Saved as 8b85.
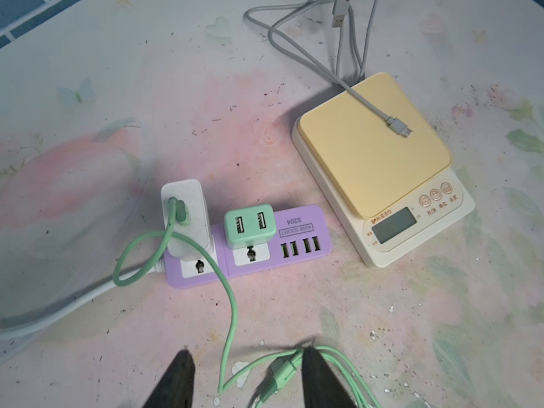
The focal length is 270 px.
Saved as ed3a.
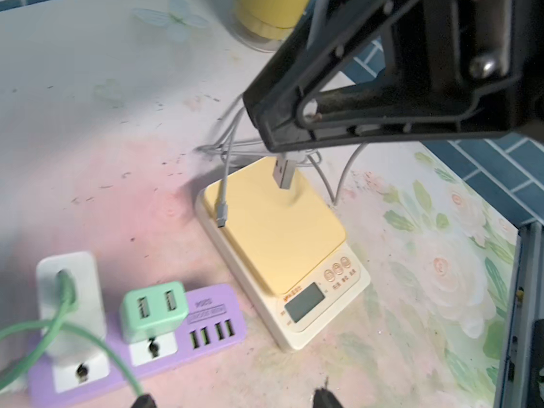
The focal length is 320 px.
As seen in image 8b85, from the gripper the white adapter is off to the left.
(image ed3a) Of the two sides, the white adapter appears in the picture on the left.
